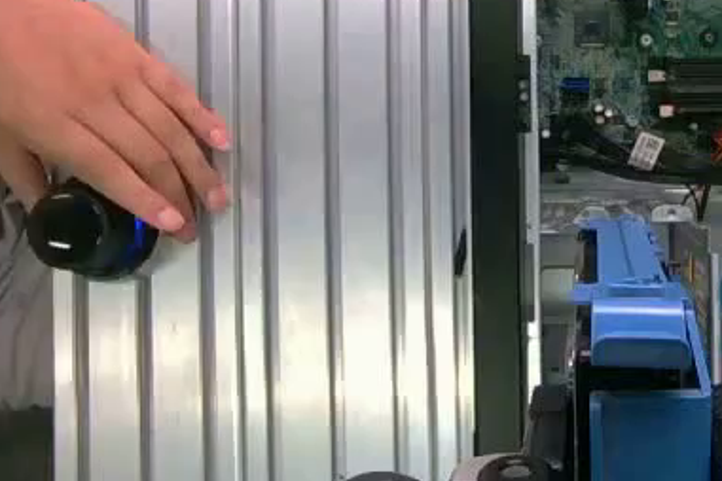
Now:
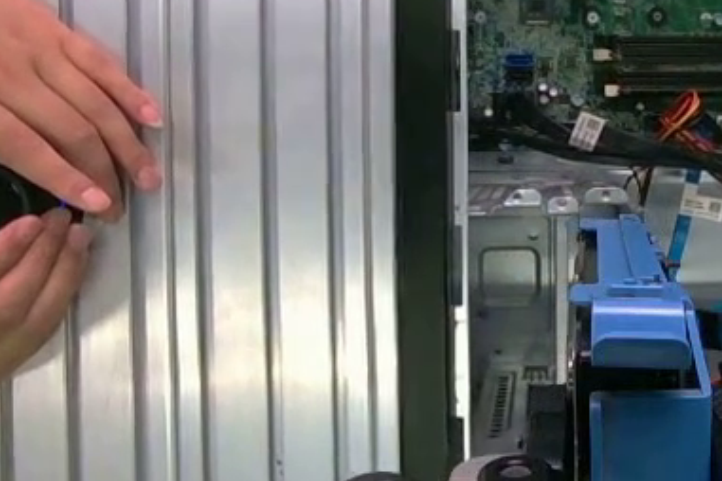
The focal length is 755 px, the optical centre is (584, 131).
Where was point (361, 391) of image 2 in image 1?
[421, 407]
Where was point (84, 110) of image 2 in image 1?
[159, 134]
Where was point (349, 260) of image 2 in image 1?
[409, 278]
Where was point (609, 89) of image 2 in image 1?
[663, 110]
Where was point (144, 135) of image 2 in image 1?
[214, 158]
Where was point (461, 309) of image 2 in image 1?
[533, 325]
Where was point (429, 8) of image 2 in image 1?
[500, 33]
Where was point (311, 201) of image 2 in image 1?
[373, 221]
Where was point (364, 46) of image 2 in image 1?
[424, 70]
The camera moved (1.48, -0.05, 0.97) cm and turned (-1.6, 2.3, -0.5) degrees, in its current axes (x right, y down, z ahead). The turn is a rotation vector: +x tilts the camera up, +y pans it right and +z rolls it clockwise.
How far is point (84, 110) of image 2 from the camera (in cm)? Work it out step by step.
Match in image 1: (159, 134)
Lens distortion: too large to triangulate
Estimated depth ≈ 41.6 cm
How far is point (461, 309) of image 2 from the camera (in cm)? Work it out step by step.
Match in image 1: (533, 325)
Lens distortion: small
With the camera's turn undone = (533, 325) rotated by (1.6, -2.3, 0.5) degrees = (501, 303)
Shift in x = 501 − 461 = 40 px
Pixels from centre = 501 − 584 = -83 px
Depth = (focal length × move right − pixels from centre × move ahead) ÷ shift = (755 × 1.48 − (-83) × 0.97) ÷ 40 = (1117.4 − (-80.51)) ÷ 40 = 1197.91 ÷ 40 = 29.9 cm
